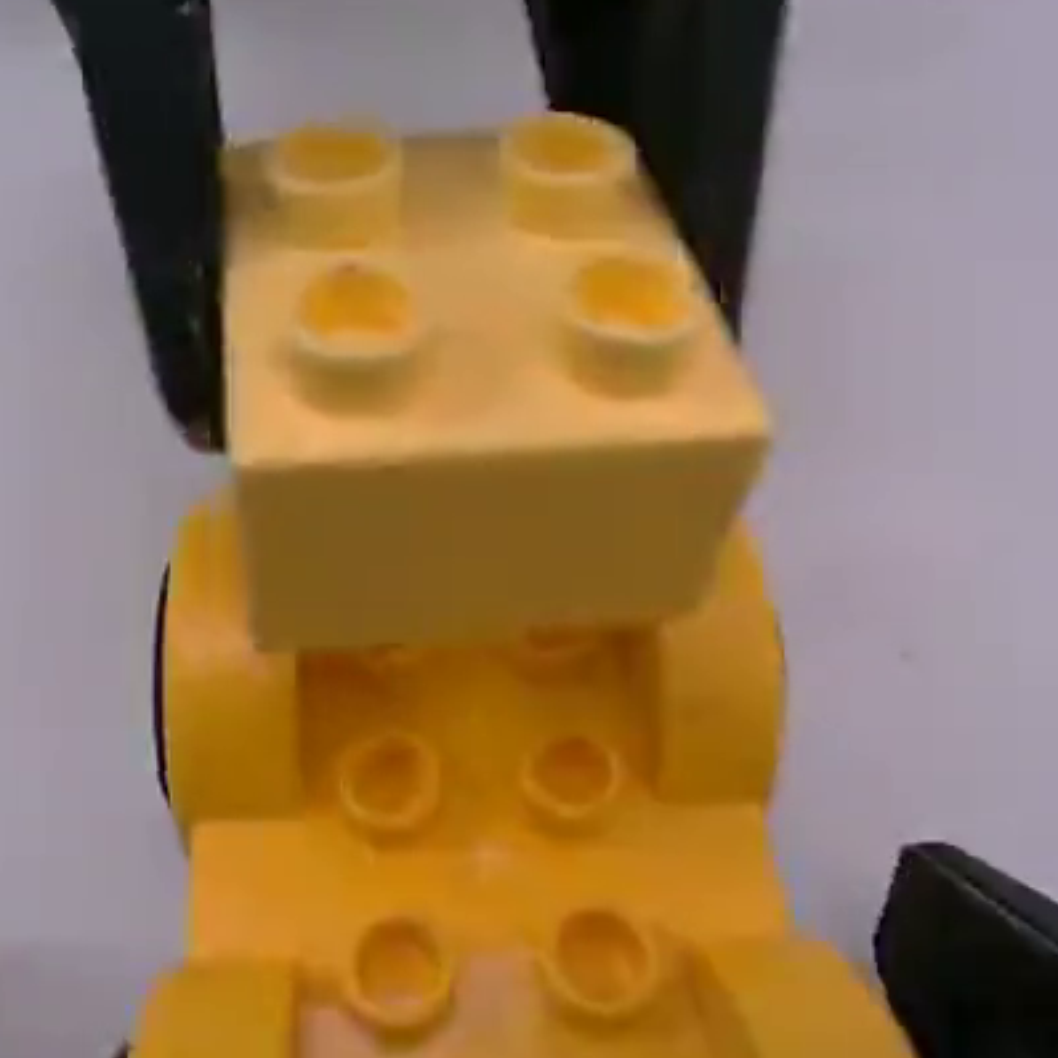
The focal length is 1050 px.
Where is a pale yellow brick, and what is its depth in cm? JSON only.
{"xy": [474, 381], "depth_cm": 6.4}
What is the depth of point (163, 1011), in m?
0.072
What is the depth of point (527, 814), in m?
0.085
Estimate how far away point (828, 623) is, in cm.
13.3
